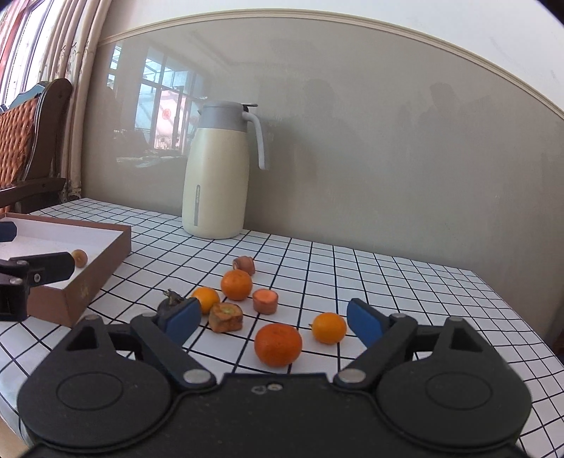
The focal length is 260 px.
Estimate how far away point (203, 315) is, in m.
0.281
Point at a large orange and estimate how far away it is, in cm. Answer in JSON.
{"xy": [277, 342], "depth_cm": 21.3}
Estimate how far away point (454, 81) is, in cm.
44.3
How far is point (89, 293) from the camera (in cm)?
24.6
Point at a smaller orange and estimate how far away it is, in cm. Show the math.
Pixel: (328, 326)
Edges: (321, 342), (336, 313)
Size in pixels = √((336 − 321)² + (342 − 313)²) = 33 px
Physical size ≈ 3.3 cm
Distance = focal length × physical size / size in pixels = 260 × 3.3 / 33 = 26.0 cm
